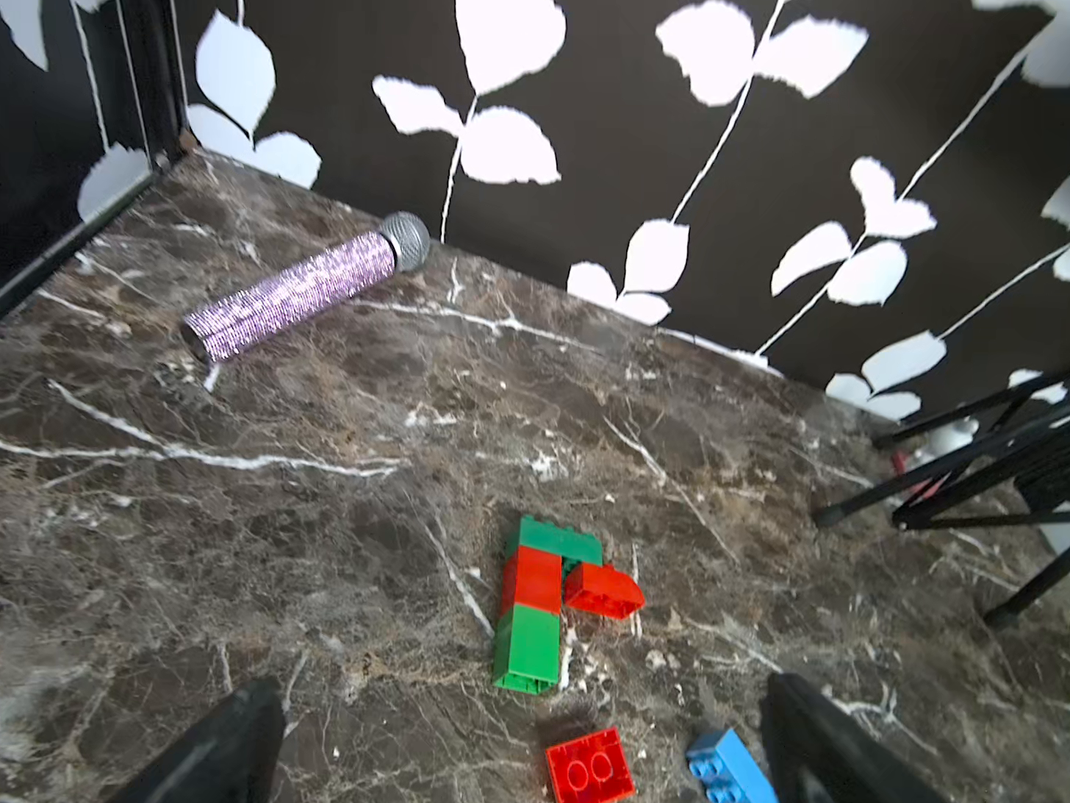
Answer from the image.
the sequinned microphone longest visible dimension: 23.0 cm.
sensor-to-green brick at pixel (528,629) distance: 30.5 cm.
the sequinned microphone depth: 36.1 cm.
